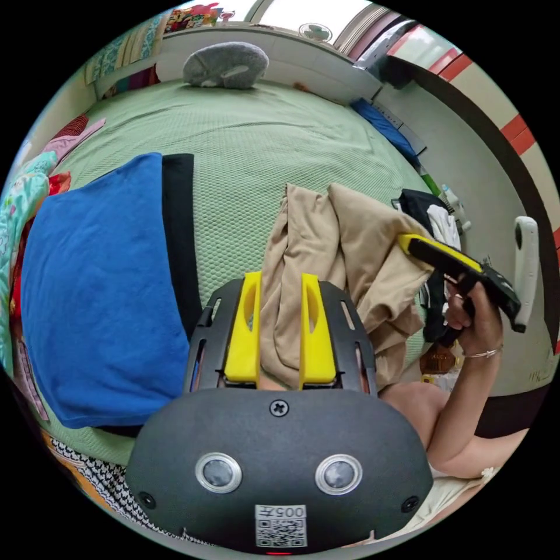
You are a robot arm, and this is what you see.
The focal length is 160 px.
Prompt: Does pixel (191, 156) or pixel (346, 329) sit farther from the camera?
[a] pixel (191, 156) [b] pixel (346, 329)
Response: [a] pixel (191, 156)

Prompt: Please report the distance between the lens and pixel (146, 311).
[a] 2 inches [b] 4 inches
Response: [b] 4 inches

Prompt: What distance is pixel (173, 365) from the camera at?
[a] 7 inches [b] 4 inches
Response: [b] 4 inches

